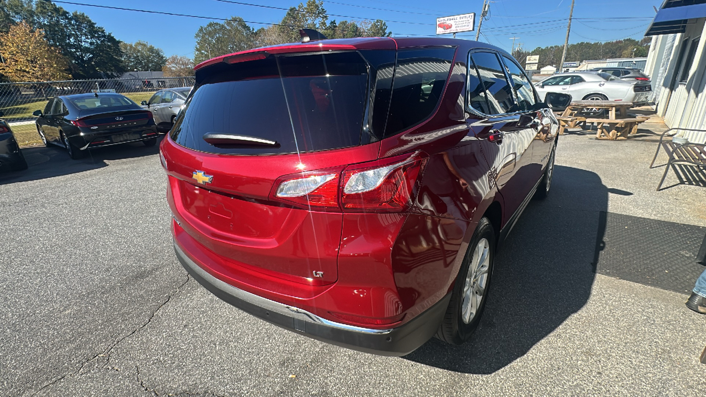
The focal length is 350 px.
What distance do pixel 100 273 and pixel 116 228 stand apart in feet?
3.64

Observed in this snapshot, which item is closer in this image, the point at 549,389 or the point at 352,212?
the point at 352,212

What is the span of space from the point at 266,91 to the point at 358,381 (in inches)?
64.2

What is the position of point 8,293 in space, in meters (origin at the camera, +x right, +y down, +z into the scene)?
(-2.79, 0.77, 2.83)

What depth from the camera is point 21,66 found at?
112 ft

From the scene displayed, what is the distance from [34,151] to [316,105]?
1111cm

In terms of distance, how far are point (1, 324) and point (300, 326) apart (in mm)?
2389

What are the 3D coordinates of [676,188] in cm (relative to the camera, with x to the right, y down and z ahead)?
(463, -15, 501)

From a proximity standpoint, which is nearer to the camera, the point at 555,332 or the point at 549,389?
the point at 549,389

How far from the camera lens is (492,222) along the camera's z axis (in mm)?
2375

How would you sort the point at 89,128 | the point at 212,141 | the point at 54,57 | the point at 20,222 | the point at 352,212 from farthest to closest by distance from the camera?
the point at 54,57 → the point at 89,128 → the point at 20,222 → the point at 212,141 → the point at 352,212

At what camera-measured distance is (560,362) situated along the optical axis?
2004 mm

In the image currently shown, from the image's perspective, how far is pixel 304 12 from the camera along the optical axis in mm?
58031

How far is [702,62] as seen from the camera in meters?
8.33

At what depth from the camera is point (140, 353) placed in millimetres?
2164

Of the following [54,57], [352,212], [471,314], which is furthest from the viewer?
[54,57]

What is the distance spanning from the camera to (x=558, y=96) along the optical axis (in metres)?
4.19

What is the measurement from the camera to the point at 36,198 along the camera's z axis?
520 centimetres

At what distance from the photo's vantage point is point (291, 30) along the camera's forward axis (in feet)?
198

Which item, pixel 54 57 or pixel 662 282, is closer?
pixel 662 282

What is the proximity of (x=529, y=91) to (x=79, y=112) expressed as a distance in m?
8.63

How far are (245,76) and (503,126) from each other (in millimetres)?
1682

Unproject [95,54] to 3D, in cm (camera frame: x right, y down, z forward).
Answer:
(-5054, -2832, 6850)
